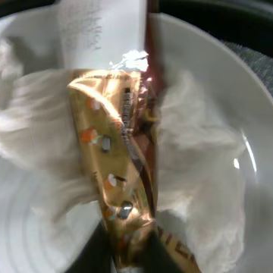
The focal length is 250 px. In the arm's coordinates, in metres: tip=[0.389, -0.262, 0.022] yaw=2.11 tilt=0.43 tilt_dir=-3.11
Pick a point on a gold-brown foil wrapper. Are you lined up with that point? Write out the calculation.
Gold-brown foil wrapper: at (112, 152)
Going straight down, the gripper lands at: (124, 224)
Error right in the picture: about -0.006 m
Error up in the picture: about 0.029 m
Picture right, in the arm's axes = (cos(yaw), sin(yaw)) = (cos(2.11), sin(2.11)) = (-0.513, 0.858)
Picture up, in the arm's axes = (-sin(yaw), cos(yaw)) = (-0.858, -0.513)
Move = error right * picture right + error up * picture up = -0.006 * (-0.513, 0.858) + 0.029 * (-0.858, -0.513) = (-0.022, -0.020) m
Goal = tip + move = (0.389, -0.262) + (-0.022, -0.020) = (0.367, -0.282) m
Distance to move = sqrt((-0.022)^2 + (-0.020)^2) = 0.030 m
Lined up (within 0.02 m)? 0.030 >= 0.02, so no
